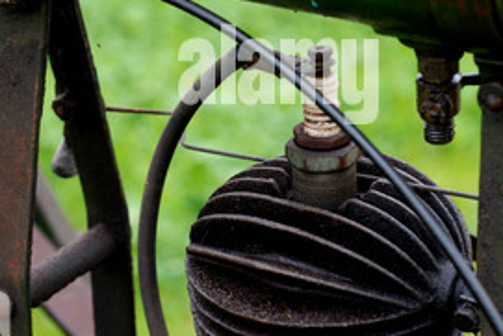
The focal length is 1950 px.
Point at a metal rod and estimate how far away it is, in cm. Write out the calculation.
Location: (71, 262)
Opposite edges: (32, 294), (110, 232)
Apparent size = sqrt((110 - 32)**2 + (294 - 232)**2) = 100 px
True size ~ 4.5 cm
Distance = focal length * true size / apparent size = 1950 * 4.5 / 100 = 87.8 cm
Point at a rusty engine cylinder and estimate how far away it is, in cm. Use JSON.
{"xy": [325, 325], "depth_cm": 75.3}
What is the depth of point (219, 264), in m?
0.785
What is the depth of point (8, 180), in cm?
80.1
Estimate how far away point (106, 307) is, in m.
0.918
